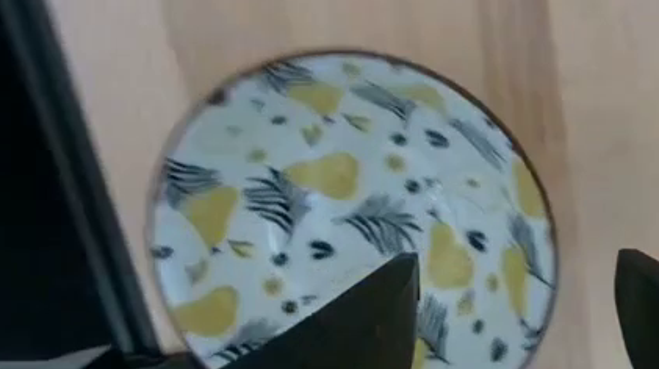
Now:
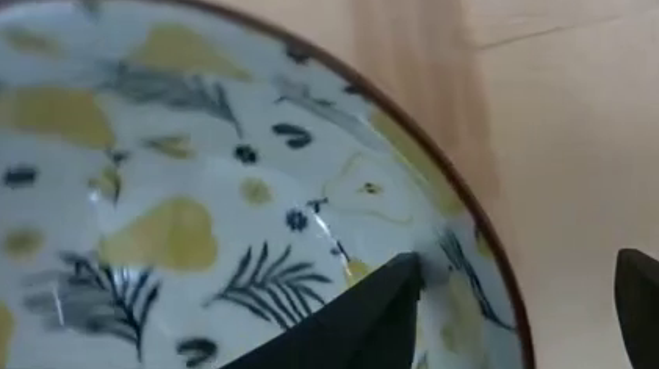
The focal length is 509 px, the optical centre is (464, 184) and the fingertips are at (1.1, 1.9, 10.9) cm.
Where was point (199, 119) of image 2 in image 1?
[387, 114]
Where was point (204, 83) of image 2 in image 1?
[410, 102]
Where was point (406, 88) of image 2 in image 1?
[514, 107]
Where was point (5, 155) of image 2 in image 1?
[280, 109]
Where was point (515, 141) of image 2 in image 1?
[582, 143]
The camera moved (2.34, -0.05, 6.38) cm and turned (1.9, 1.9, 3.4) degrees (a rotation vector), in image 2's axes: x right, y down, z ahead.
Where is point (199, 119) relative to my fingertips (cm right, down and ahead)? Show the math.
Match in image 1: (387, 114)
Lens distortion: small
With the camera's turn undone = (387, 114) rotated by (-1.9, -1.9, -3.4) degrees = (366, 136)
Disparity in x = 366 - 199 = 167 px
Pixels from centre = 366 - 464 = -98 px
Depth = (focal length · move right - pixels from centre · move ahead) / disparity = (509 · 2.34 - (-98) · 6.38) / 167 = (1191.06 - (-625.24)) / 167 = 1816.3 / 167 = 10.9 cm
Right of the camera = (x - centre x) · depth / focal length = (199 - 464) · 10.9 / 509 = -5.7 cm
Down from the camera = (y - centre y) · depth / focal length = (119 - 184) · 10.9 / 509 = -1.4 cm
From the fingertips = (right, down, depth) - fingertips = (-5.7, -1.4, 10.9) - (1.1, 1.9, 10.9) = (-6.8, -3.3, 0.0) cm
If I closed now, would that point be between the fingertips? no
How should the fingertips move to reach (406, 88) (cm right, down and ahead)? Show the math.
Match in image 1: (514, 107)
Lens distortion: small
With the camera's turn undone = (514, 107) rotated by (-1.9, -1.9, -3.4) degrees = (493, 122)
Disparity in x = 493 - 406 = 87 px
Pixels from centre = 493 - 464 = 29 px
Depth = (focal length · move right - pixels from centre · move ahead) / disparity = (509 · 2.34 - 29 · 6.38) / 87 = (1191.06 - 185.02) / 87 = 1006.04 / 87 = 11.6 cm
Right of the camera = (x - centre x) · depth / focal length = (406 - 464) · 11.6 / 509 = -1.3 cm
Down from the camera = (y - centre y) · depth / focal length = (88 - 184) · 11.6 / 509 = -2.2 cm
From the fingertips = (right, down, depth) - fingertips = (-1.3, -2.2, 11.6) - (1.1, 1.9, 10.9) = (-2.4, -4.1, 0.7) cm
If I closed now, would that point be between the fingertips? no
